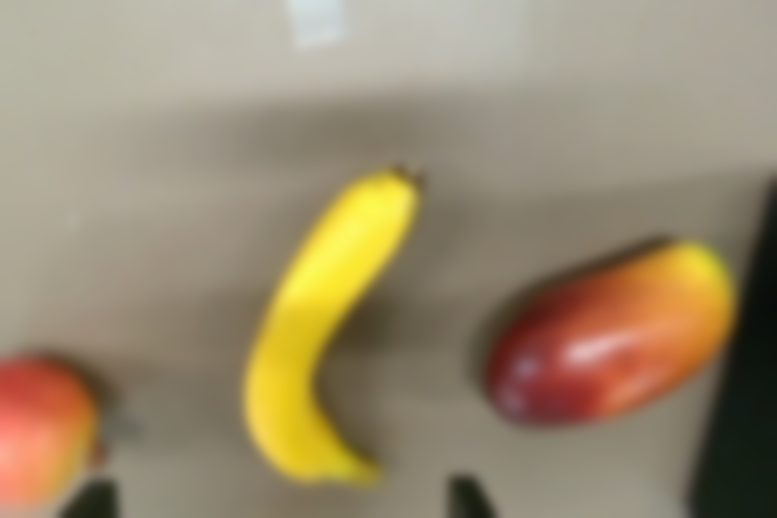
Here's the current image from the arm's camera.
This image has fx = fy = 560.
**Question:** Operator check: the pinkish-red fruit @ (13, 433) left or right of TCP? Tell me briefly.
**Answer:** That's left.

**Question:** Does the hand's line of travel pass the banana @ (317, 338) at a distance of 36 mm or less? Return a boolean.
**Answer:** true

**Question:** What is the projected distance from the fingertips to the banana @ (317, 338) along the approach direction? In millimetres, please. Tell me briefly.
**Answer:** 107 mm from the fingertips.

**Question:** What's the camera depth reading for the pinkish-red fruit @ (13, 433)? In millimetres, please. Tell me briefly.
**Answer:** 272 mm from the camera.

